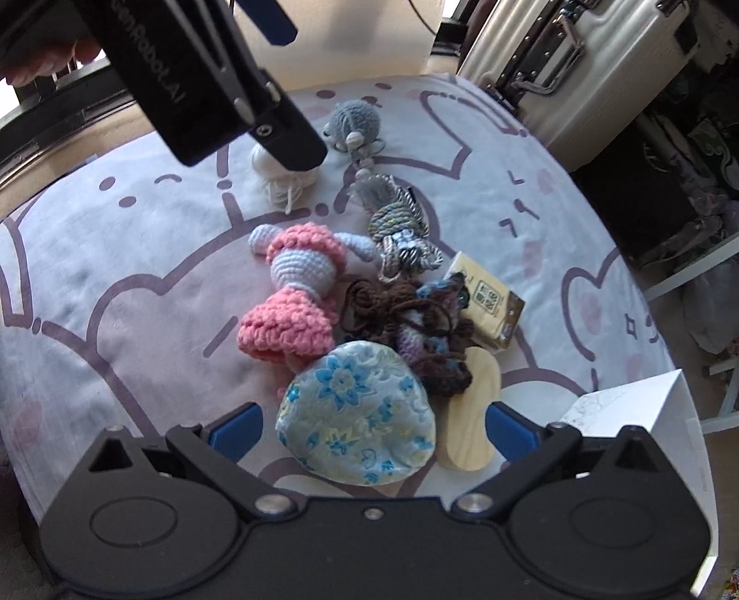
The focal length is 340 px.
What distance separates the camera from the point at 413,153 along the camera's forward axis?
33.8 cm

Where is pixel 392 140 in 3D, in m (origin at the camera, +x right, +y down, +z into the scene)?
(0.018, -0.195, 0.338)

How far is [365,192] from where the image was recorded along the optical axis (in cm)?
25.5

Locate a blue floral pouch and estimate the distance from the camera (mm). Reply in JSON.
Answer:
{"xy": [360, 416], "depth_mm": 189}

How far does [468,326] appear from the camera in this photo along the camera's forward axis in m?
0.23

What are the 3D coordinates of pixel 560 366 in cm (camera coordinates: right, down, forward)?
(17.6, 4.4, 29.5)

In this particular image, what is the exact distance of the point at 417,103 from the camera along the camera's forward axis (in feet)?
1.25

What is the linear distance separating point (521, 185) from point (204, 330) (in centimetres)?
37.0

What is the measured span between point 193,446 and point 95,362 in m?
0.20

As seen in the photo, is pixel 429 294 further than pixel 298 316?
Yes

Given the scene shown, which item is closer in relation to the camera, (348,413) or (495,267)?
(348,413)

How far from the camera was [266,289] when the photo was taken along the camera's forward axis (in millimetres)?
244

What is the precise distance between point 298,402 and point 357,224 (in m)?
0.16

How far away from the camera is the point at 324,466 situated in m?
0.19

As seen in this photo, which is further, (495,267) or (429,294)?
(495,267)

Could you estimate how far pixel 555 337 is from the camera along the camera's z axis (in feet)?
1.00

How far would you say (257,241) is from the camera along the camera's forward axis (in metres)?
0.24

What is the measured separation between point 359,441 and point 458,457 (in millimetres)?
73
